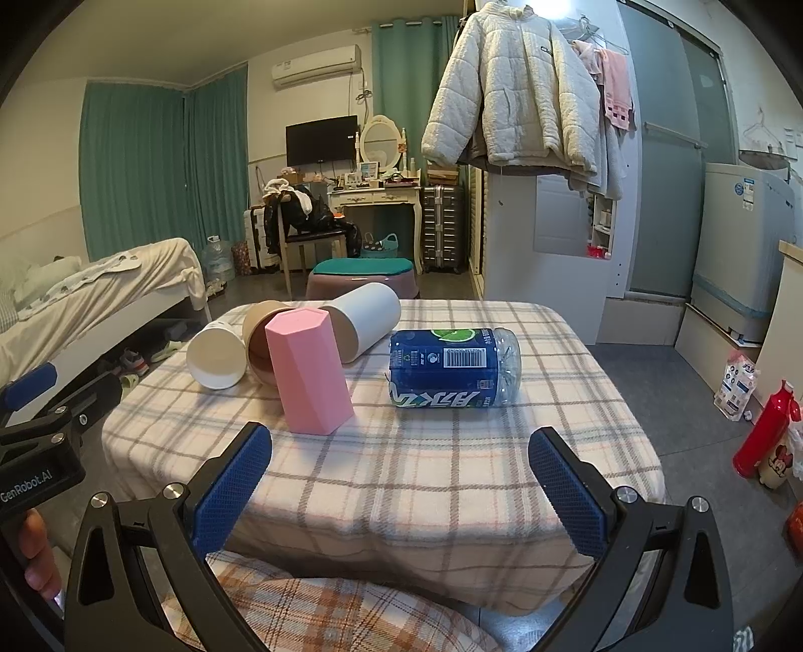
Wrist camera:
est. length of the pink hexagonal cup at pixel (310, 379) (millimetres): 108
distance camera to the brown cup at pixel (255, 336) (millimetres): 282
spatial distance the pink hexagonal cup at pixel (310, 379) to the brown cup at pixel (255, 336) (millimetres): 96
